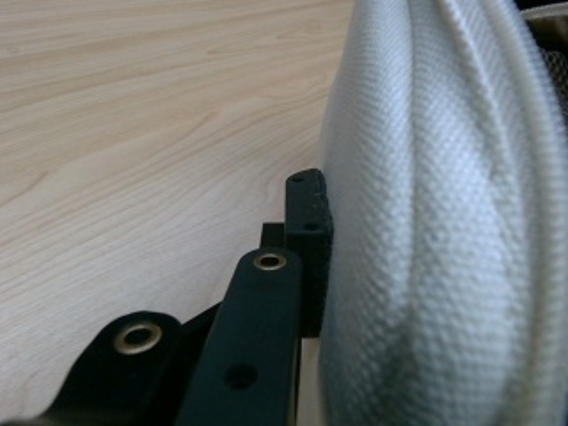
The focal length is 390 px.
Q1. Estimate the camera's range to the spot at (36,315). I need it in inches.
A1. about 6.8 inches

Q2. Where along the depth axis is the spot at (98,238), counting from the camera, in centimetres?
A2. about 20.0 centimetres

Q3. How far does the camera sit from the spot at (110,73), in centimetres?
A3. about 27.4 centimetres

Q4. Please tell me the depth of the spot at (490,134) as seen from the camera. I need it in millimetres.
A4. about 65 millimetres

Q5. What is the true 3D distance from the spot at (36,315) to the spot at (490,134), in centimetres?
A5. about 18.8 centimetres

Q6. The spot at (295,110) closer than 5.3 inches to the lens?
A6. nope

